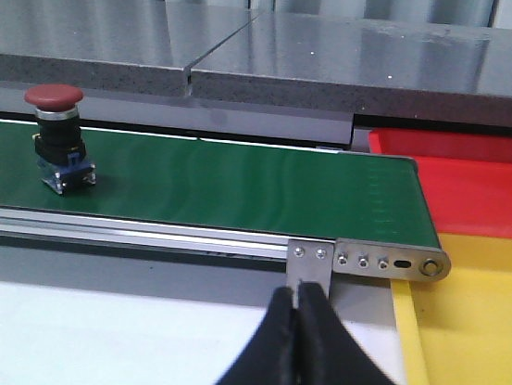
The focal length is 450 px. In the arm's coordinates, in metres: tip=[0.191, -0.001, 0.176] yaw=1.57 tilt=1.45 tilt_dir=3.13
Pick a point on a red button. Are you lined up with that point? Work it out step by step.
Red button: at (58, 97)
Spot straight below the gripper: below the picture
Gap right in the picture ≈ -0.167 m
Gap up in the picture ≈ 0.231 m
Picture right, in the arm's axes = (cos(yaw), sin(yaw)) = (cos(1.57), sin(1.57)) = (0.001, 1.000)
Picture up, in the arm's axes = (-sin(yaw), cos(yaw)) = (-1.000, 0.001)
Move = gap right × picture right + gap up × picture up = -0.167 × (0.001, 1.000) + 0.231 × (-1.000, 0.001) = (-0.231, -0.167) m
Goal = tip + move = (0.191, -0.001) + (-0.231, -0.167) = (-0.040, -0.168) m
Length of the move = √((-0.231)² + (-0.167)²) = 0.285 m
Lined up (within 0.02 m)? 0.285 ≥ 0.02, so no
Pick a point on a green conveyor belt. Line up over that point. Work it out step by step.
Green conveyor belt: at (291, 192)
Spot straight below the gripper: below the picture
Gap right in the picture ≈ -0.001 m
Gap up in the picture ≈ 0.246 m
Picture right, in the arm's axes = (cos(yaw), sin(yaw)) = (cos(1.57), sin(1.57)) = (0.001, 1.000)
Picture up, in the arm's axes = (-sin(yaw), cos(yaw)) = (-1.000, 0.001)
Move = gap right × picture right + gap up × picture up = -0.001 × (0.001, 1.000) + 0.246 × (-1.000, 0.001) = (-0.246, -0.001) m
Goal = tip + move = (0.191, -0.001) + (-0.246, -0.001) = (-0.055, -0.002) m
Length of the move = √((-0.246)² + (-0.001)²) = 0.246 m
Lined up before the move (within 0.02 m)? 0.246 ≥ 0.02, so no
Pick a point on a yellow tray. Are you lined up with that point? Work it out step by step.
Yellow tray: at (496, 336)
Spot straight below the gripper: below the picture
Gap right in the picture ≈ 0.152 m
Gap up in the picture ≈ 0.162 m
Picture right, in the arm's axes = (cos(yaw), sin(yaw)) = (cos(1.57), sin(1.57)) = (0.001, 1.000)
Picture up, in the arm's axes = (-sin(yaw), cos(yaw)) = (-1.000, 0.001)
Move = gap right × picture right + gap up × picture up = 0.152 × (0.001, 1.000) + 0.162 × (-1.000, 0.001) = (-0.162, 0.152) m
Goal = tip + move = (0.191, -0.001) + (-0.162, 0.152) = (0.029, 0.151) m
Length of the move = √((-0.162)² + 0.152²) = 0.222 m
Lined up (within 0.02 m)? 0.222 ≥ 0.02, so no
